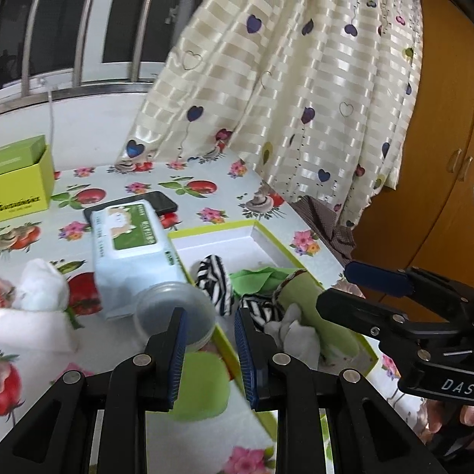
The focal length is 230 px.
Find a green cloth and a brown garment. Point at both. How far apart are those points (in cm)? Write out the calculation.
Green cloth: at (264, 281), depth ≈ 26.5 cm
Brown garment: at (321, 219), depth ≈ 66.5 cm
Gap across the image ≈ 32.1 cm
Depth gap = 66.5 - 26.5 = 40.0 cm
Distance = √(gap across the image² + depth gap²) = √(32.1² + 40.0²) = 51.3 cm
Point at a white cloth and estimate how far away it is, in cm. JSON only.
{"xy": [308, 88], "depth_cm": 45.6}
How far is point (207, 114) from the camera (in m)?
0.49
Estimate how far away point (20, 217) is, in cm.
34.0
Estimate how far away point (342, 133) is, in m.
0.61
